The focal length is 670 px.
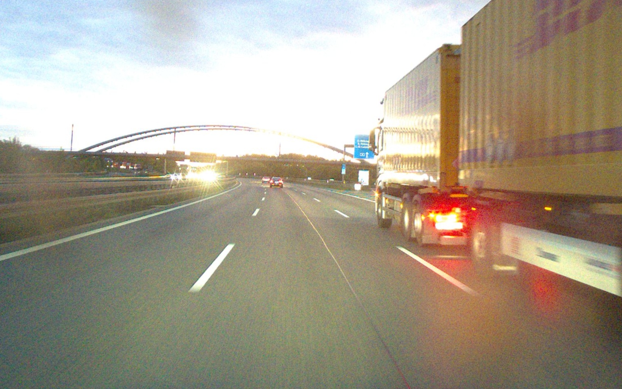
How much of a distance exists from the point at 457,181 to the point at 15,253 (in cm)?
837

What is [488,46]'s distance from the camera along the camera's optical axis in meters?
9.87

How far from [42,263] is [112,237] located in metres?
5.01

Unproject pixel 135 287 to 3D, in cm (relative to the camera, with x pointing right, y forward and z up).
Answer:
(-241, 921, -122)

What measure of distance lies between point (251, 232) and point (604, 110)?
13.4m

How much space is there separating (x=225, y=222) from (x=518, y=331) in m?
16.5

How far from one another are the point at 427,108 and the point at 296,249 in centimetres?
397

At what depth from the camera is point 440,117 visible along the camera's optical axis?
13027 millimetres

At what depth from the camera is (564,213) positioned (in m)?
8.70

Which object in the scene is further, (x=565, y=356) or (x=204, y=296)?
(x=204, y=296)

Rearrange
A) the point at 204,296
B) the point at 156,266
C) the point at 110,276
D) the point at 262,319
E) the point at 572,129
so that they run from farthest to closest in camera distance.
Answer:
1. the point at 156,266
2. the point at 110,276
3. the point at 204,296
4. the point at 262,319
5. the point at 572,129

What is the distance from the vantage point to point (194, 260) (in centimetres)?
1242

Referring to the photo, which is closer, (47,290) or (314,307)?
(314,307)

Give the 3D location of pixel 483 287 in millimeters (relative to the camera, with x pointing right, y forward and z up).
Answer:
(2439, 9501, -1252)

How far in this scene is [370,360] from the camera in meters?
5.70

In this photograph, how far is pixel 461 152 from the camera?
11.7 m

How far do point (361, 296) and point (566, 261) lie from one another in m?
2.62

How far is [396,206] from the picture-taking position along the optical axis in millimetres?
19013

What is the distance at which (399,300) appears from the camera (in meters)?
8.42

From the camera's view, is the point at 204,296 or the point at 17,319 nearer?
the point at 17,319

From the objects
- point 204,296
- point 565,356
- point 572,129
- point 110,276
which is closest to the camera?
point 565,356

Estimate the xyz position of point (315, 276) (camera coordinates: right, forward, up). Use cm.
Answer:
(6, 1040, -121)

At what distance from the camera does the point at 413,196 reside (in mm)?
15948
